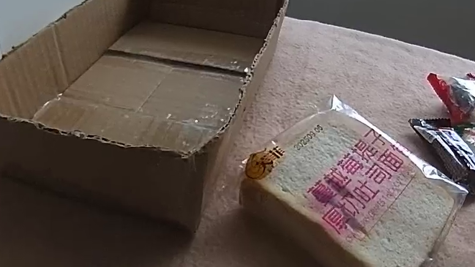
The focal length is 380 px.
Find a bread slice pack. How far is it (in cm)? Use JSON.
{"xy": [336, 185], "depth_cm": 19.9}
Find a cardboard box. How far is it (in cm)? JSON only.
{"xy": [122, 105], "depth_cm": 27.0}
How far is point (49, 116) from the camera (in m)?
0.247
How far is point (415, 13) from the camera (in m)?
0.823
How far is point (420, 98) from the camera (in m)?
0.348
